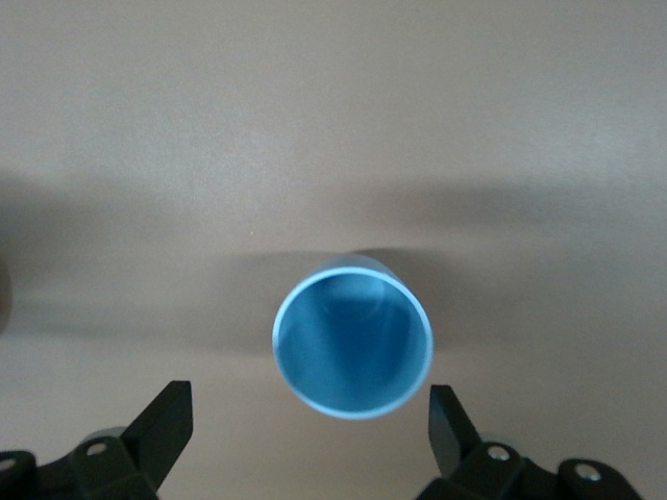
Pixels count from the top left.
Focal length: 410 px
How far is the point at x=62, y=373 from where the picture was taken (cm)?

32 centimeters.

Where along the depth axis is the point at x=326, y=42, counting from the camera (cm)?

That's 27 centimeters.

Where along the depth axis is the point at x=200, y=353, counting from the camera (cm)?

That's 31 centimeters.

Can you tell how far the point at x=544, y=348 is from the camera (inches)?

12 inches or so.

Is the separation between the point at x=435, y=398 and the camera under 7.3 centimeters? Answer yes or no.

No

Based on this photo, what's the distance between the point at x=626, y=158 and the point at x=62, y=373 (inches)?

They're about 18 inches apart.

